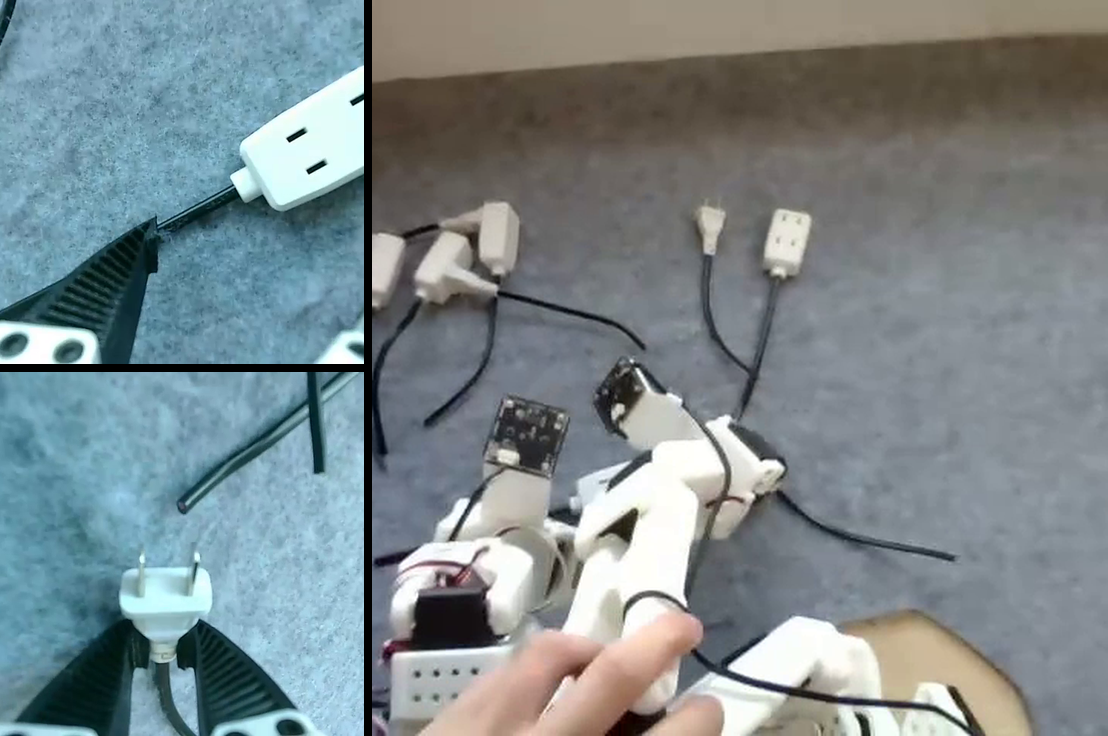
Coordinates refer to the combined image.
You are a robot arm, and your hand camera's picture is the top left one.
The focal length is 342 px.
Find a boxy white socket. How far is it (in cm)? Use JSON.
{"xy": [327, 148], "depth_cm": 10.6}
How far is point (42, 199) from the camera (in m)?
0.141
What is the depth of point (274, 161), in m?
0.111
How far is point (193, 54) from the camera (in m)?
0.135
